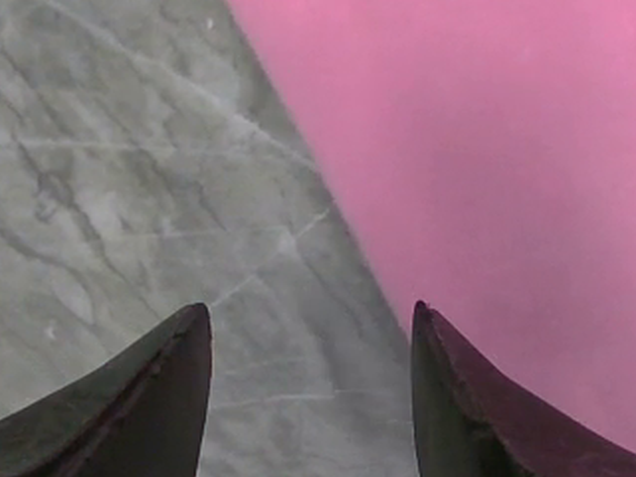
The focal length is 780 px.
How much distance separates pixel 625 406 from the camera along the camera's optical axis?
20.2cm

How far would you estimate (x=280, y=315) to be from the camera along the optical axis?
0.618 feet

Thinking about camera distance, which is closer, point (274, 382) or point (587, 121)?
point (587, 121)

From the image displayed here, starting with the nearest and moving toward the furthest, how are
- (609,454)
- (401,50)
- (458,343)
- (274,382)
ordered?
(609,454)
(458,343)
(401,50)
(274,382)

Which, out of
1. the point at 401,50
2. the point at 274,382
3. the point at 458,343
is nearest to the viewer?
the point at 458,343

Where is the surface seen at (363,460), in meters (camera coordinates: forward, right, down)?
(0.207, 0.012, 0.059)

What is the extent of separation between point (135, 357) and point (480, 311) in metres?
0.093

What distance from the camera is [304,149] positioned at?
6.62 inches

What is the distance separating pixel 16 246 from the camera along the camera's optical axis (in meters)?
0.187

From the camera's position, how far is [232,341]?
19.3cm

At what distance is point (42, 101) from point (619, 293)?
0.136 metres

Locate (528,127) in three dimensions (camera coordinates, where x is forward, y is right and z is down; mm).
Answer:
(161, 44, -23)

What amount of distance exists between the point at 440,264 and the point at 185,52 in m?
0.073

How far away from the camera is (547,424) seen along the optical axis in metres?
0.088

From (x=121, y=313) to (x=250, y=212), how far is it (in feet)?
0.144

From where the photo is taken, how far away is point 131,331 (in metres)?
0.195

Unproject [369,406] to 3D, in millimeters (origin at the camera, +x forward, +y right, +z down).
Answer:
(198, 13, 43)

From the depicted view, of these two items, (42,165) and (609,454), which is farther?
(42,165)

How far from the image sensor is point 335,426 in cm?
20.2

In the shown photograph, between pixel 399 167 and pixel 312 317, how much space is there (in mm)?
44

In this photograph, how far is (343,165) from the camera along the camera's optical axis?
0.548 feet

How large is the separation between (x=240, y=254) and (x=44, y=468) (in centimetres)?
10.9

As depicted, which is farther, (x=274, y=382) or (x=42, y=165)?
(x=274, y=382)
